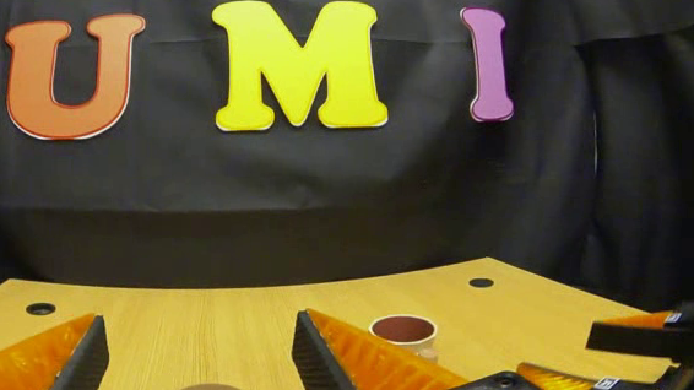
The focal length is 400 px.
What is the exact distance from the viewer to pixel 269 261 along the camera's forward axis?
2.352ft

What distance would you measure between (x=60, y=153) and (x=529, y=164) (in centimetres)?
102.2

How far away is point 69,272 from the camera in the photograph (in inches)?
22.68

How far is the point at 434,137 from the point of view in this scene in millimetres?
805

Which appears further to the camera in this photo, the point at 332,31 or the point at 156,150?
the point at 332,31

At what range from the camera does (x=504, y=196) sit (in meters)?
0.897

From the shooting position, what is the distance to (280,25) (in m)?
0.683

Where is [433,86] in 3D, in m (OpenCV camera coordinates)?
(0.196, -0.248, 0.799)

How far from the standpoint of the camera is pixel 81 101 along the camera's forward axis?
0.560m

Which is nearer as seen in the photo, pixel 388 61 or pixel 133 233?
pixel 133 233

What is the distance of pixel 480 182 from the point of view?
870mm

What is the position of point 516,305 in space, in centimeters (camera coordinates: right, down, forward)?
(31.9, 22.0, 63.4)

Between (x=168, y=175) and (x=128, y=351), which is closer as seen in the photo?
(x=128, y=351)

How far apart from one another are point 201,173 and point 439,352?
0.507 metres

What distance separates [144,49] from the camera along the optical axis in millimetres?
598

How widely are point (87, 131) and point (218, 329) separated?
448 millimetres

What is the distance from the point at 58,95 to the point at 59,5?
225 millimetres

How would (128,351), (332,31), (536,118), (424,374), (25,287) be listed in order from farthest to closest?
(536,118), (332,31), (25,287), (128,351), (424,374)

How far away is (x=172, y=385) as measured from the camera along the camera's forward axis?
0.361m

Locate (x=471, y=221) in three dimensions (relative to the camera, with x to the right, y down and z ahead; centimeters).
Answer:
(29.1, 7.1, 87.6)

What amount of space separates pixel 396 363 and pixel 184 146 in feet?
2.037

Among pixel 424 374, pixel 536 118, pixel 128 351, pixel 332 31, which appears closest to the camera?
pixel 424 374

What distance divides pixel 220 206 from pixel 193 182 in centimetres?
6.9
